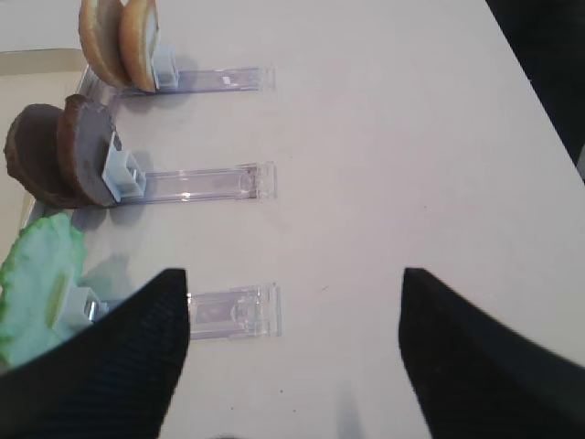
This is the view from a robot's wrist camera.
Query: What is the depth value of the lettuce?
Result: About 27.5 centimeters.
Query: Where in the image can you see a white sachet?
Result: This photo doesn't show any white sachet.
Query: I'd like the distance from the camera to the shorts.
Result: I can't find the shorts in this picture.
